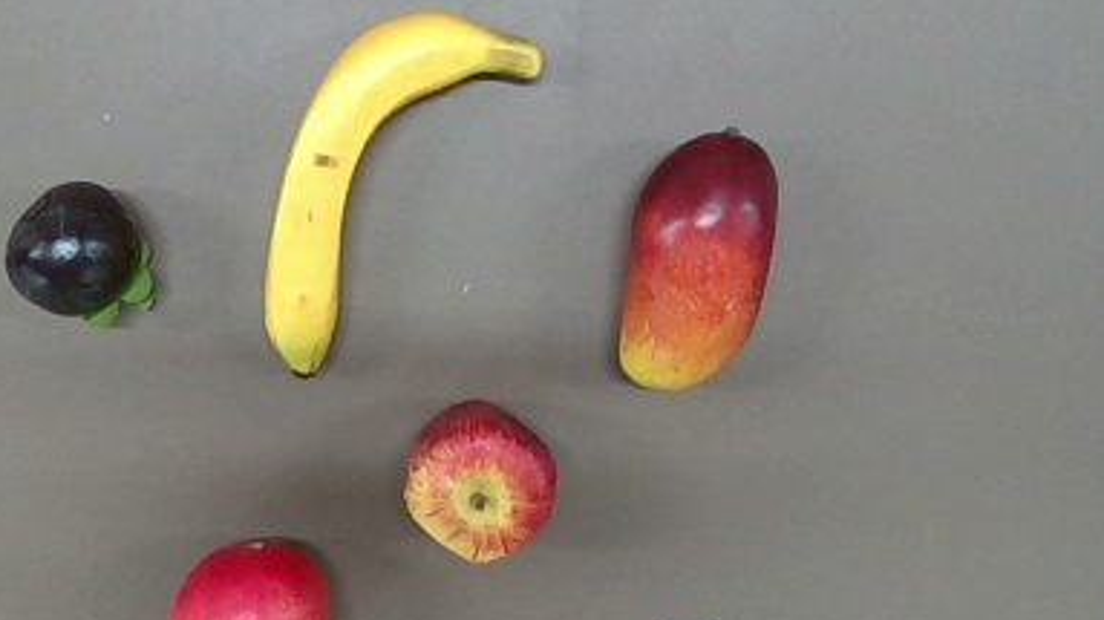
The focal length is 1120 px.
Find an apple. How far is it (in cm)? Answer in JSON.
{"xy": [485, 474], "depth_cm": 49.3}
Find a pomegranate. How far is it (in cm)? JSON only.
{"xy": [255, 612], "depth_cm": 50.6}
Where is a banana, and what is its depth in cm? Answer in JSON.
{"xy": [413, 56], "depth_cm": 49.9}
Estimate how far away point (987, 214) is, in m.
0.531
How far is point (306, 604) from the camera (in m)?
0.520
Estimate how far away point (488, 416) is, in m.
0.506
